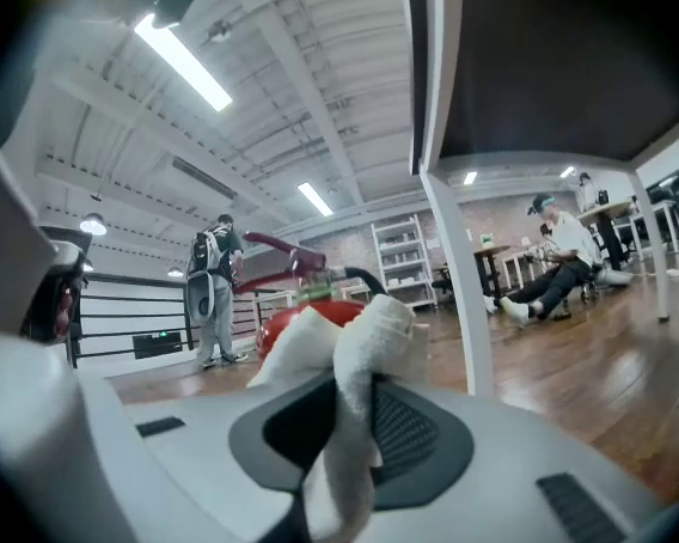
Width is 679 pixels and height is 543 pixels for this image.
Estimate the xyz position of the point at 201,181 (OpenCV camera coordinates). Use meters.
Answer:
(-2.387, -1.549, 2.572)

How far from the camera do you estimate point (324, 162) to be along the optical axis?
123.07 inches

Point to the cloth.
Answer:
[347,368]

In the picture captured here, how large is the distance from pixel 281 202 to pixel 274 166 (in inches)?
46.68

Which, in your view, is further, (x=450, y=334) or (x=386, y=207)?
(x=386, y=207)

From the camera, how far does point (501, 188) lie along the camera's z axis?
11.522 ft

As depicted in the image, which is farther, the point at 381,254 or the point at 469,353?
the point at 381,254

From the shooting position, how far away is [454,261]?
0.36 meters

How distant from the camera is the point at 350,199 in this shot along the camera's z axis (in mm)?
4475

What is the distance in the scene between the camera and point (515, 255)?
292.1cm

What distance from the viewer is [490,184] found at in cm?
344.4

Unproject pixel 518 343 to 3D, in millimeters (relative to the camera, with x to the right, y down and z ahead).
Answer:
(1004, 407, 695)

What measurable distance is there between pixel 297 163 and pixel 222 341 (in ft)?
10.08

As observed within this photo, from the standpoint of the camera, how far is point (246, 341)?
2896 millimetres

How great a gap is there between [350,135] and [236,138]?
5.922 feet

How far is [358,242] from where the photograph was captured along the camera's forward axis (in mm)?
4565

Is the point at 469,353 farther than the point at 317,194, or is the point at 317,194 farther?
the point at 317,194

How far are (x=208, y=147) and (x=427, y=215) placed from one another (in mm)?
4711

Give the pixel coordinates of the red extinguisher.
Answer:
(299, 317)
